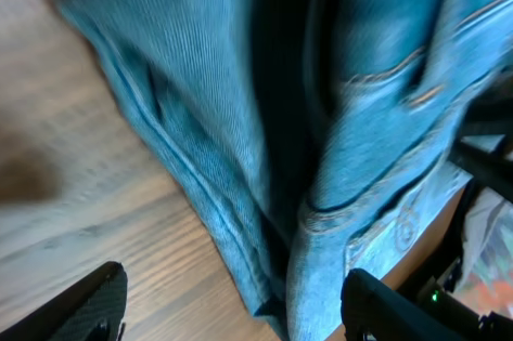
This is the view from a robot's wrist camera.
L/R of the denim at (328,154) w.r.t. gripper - Right
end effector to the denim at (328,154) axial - 39 mm
